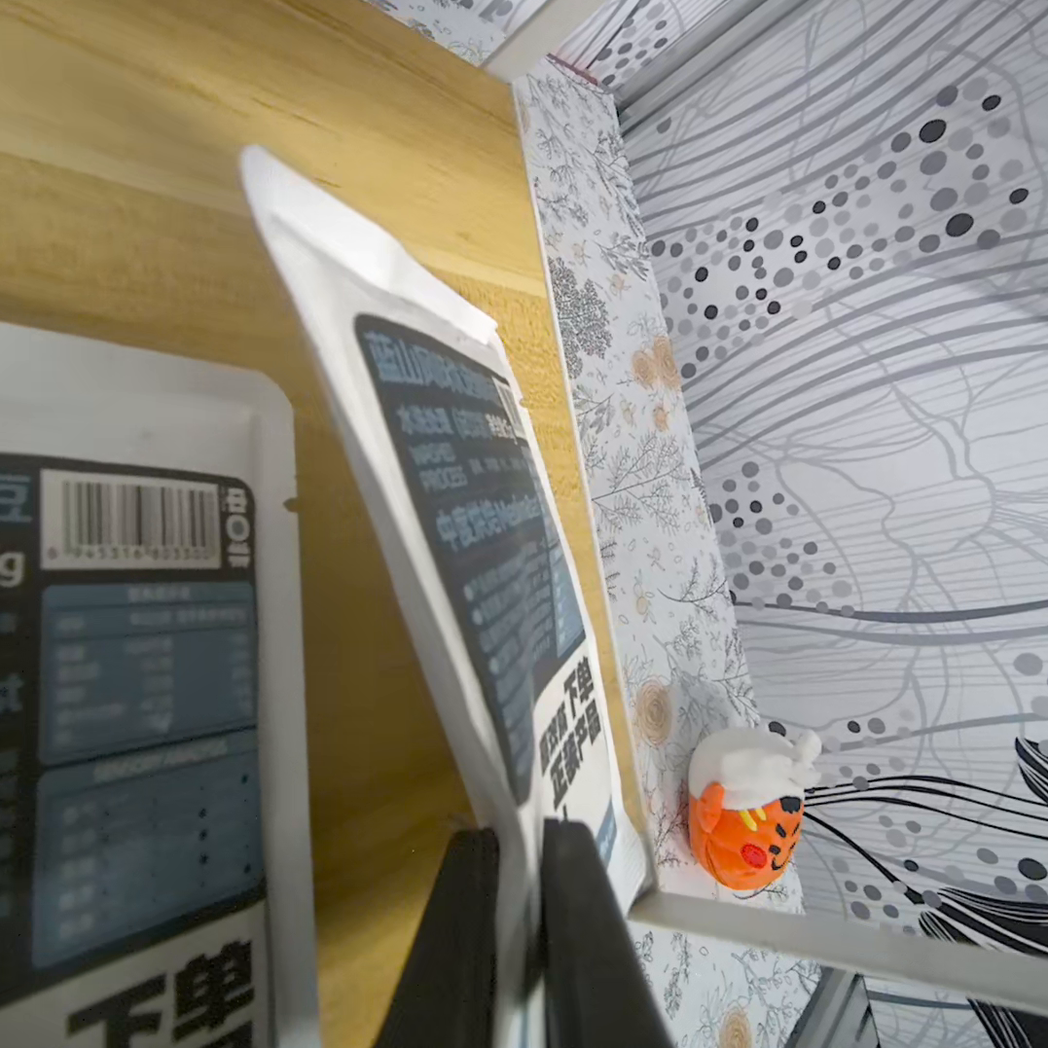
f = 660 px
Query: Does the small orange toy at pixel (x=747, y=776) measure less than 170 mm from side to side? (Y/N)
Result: Y
